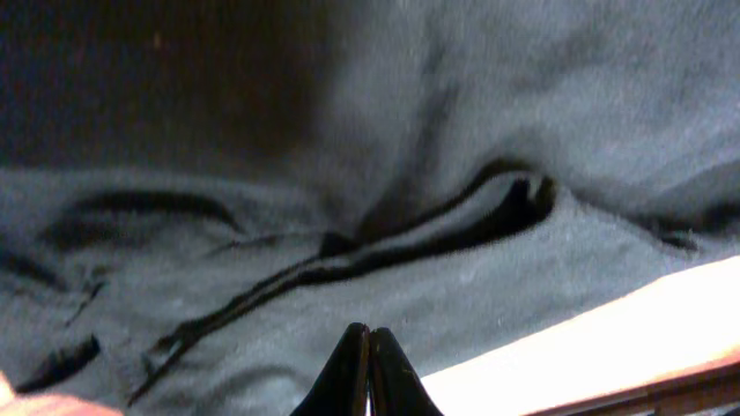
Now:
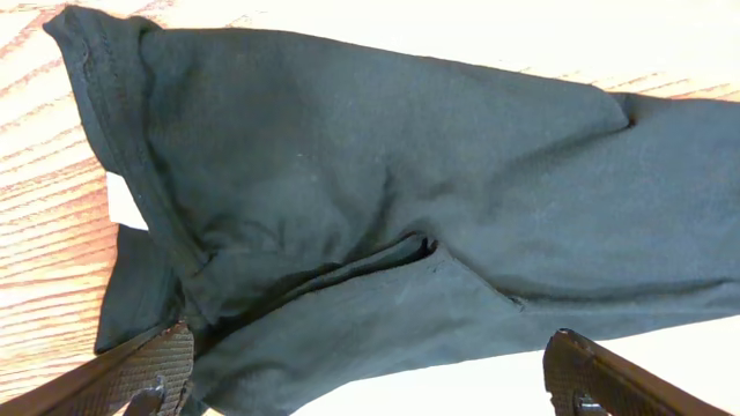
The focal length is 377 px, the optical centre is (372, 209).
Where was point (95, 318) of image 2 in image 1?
out of view
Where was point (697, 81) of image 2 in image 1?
out of view
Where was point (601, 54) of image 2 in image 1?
out of view
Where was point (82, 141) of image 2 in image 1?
out of view
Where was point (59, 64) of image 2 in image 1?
out of view
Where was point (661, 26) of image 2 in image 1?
out of view
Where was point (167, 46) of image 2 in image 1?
out of view
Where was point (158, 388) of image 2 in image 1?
on the gripper
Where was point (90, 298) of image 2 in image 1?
out of view
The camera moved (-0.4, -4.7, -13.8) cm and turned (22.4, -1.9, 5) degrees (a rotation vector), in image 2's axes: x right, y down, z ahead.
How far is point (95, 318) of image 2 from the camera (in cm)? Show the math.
Match in image 1: out of view, so can't triangulate
Estimated depth ≈ 20.8 cm
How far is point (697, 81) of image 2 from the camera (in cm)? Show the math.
Match in image 1: out of view, so can't triangulate
Estimated depth ≈ 24.0 cm
